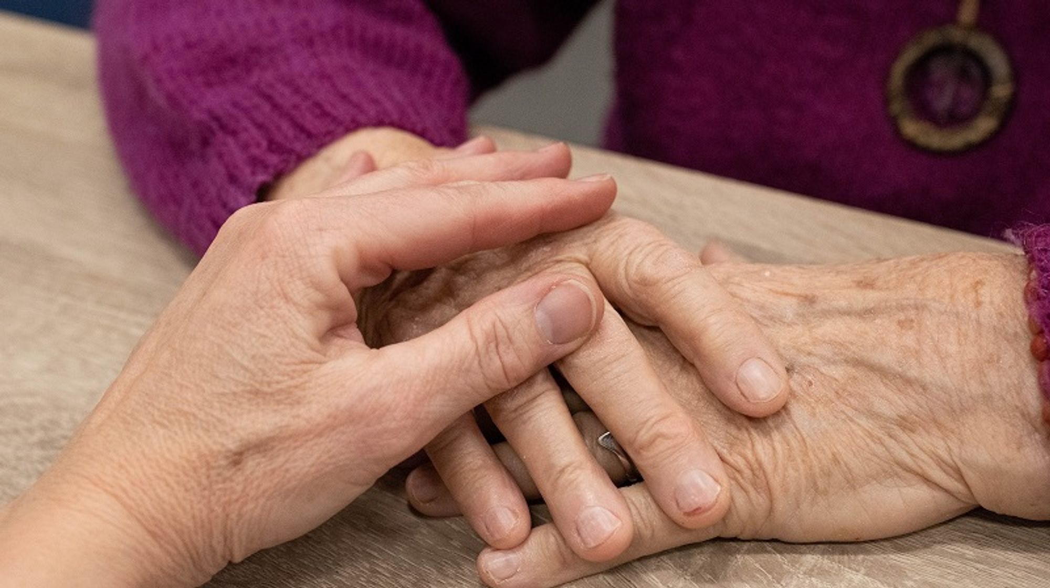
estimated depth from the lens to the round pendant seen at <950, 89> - 542 millimeters
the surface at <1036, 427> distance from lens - 398 millimeters
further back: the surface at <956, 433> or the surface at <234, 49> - the surface at <234, 49>
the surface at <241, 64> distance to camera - 529 millimeters
